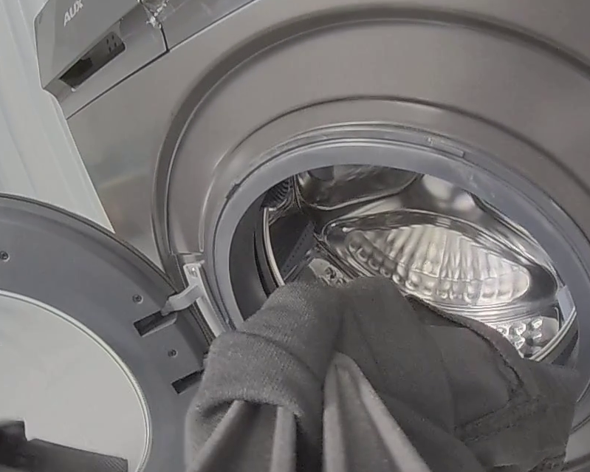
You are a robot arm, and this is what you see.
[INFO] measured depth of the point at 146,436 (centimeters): 39.4
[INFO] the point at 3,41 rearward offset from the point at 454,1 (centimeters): 112.3
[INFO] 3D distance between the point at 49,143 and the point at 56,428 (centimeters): 139.0
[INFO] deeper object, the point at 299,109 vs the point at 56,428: point at 56,428
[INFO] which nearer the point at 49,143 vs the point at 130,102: point at 130,102
